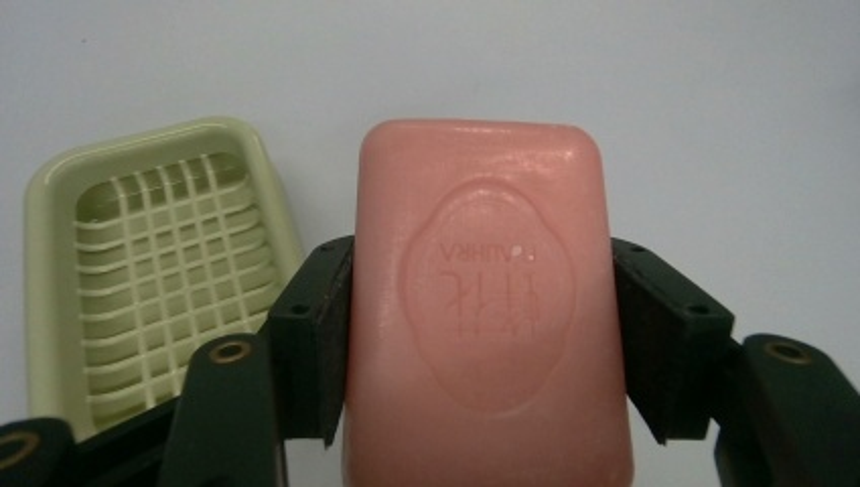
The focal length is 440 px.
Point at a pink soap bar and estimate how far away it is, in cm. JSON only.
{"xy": [487, 402], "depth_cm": 7.5}
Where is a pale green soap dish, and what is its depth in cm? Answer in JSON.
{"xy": [165, 250], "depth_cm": 16.8}
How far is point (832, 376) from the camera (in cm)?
6.0
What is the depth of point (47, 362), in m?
0.133
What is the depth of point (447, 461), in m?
0.072
